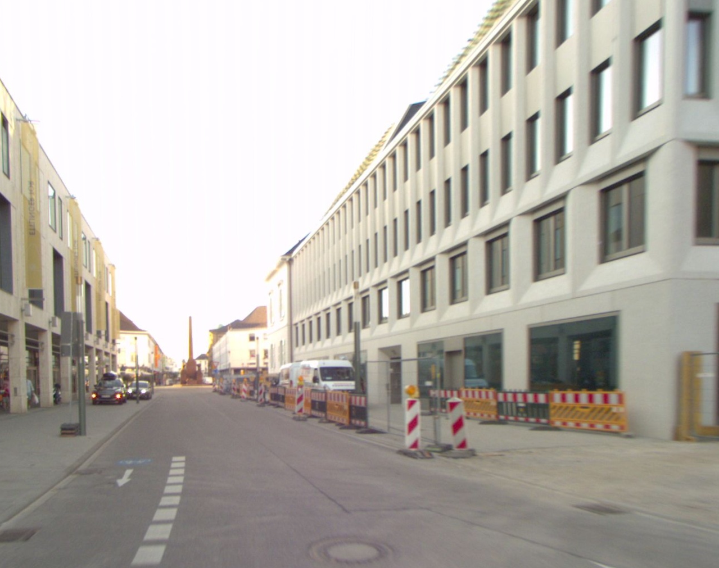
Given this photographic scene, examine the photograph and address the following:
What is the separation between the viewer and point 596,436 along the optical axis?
13.8 meters

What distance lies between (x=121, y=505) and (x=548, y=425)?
39.3 feet

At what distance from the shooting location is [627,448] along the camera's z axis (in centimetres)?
1182

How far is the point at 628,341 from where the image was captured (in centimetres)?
1369

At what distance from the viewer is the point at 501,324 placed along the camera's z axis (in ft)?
60.6

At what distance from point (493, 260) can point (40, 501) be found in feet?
55.6

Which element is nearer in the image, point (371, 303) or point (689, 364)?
point (689, 364)

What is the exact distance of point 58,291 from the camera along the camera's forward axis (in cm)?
2942

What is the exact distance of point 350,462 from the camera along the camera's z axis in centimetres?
964

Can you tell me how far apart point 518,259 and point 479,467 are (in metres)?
9.64

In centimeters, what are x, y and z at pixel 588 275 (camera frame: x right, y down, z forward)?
(581, -4, 1529)

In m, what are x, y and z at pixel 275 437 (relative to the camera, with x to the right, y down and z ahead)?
(-2.32, 4.13, 13.25)

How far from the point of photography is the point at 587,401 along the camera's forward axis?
13770 mm

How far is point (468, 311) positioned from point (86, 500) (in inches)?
641

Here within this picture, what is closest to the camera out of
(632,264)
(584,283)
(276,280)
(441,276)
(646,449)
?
(646,449)

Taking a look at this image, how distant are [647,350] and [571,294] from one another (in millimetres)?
2965

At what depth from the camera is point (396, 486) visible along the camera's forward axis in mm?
7669

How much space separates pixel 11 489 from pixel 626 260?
14.4m

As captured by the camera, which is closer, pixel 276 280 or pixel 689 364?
pixel 689 364

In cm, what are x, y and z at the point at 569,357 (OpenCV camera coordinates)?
(1519, 583, 4181)

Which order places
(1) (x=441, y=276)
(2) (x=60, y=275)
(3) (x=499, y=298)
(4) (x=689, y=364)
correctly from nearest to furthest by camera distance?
(4) (x=689, y=364) < (3) (x=499, y=298) < (1) (x=441, y=276) < (2) (x=60, y=275)

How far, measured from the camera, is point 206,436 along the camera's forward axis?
13.5 m

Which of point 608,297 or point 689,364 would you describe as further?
point 608,297
